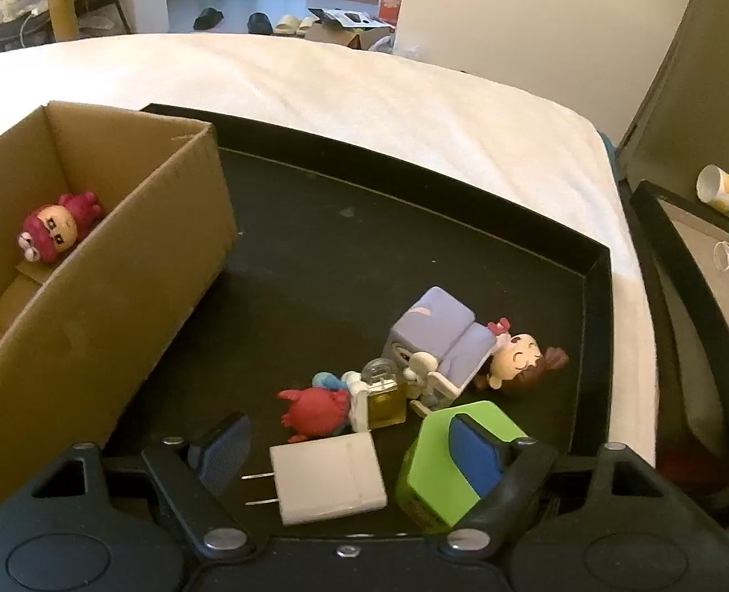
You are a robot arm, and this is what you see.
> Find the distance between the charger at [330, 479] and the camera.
approx. 158 mm
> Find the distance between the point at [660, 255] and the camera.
approx. 339 mm
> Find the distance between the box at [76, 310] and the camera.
approx. 122 mm
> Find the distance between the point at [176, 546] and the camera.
approx. 48 mm
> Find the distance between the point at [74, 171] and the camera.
approx. 217 mm
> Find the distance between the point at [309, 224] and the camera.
approx. 269 mm
